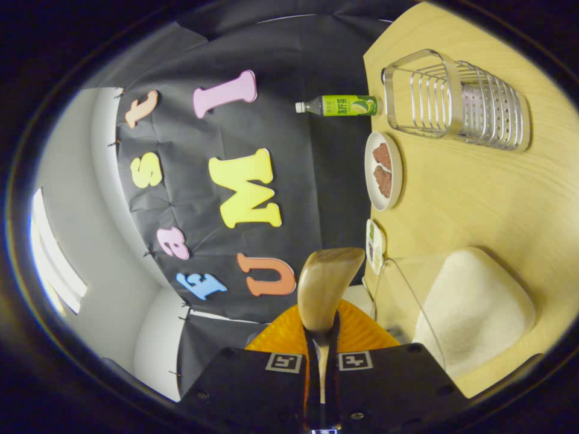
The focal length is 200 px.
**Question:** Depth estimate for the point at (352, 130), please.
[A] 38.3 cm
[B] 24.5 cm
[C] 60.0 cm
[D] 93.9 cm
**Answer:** C

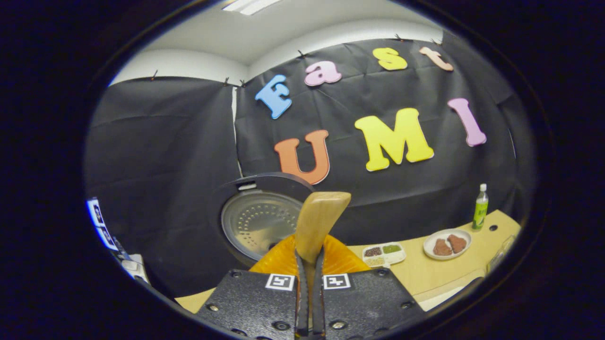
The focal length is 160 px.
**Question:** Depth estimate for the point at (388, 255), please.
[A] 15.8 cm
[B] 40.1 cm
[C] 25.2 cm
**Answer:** B

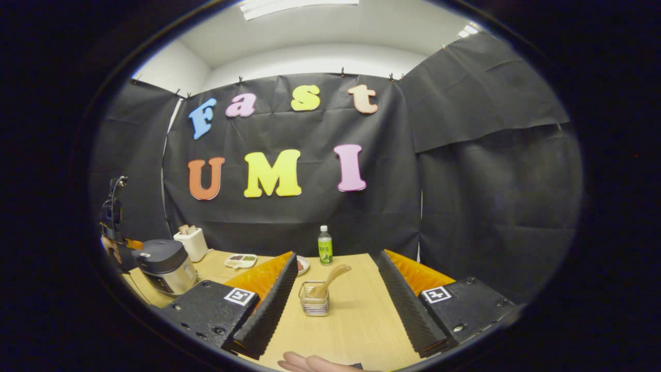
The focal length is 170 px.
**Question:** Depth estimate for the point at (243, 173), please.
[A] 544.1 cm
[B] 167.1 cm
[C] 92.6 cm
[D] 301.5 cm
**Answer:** C

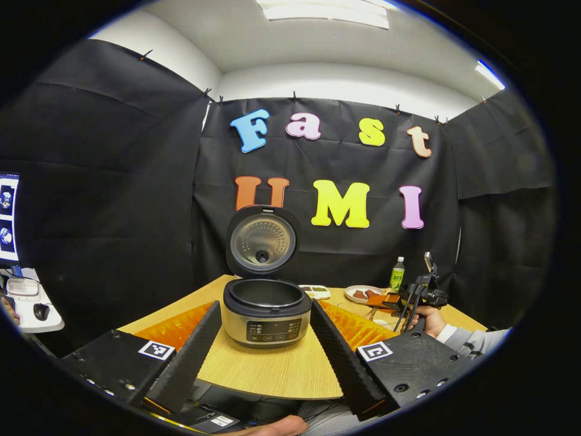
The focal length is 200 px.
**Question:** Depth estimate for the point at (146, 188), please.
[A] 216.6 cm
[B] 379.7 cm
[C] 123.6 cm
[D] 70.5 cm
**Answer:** D

